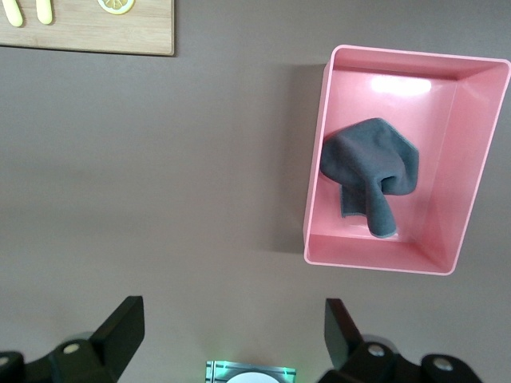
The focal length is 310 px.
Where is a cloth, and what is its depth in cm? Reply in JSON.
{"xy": [373, 163], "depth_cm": 47.6}
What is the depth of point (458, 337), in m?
0.634
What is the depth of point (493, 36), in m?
0.485
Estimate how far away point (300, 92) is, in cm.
51.6
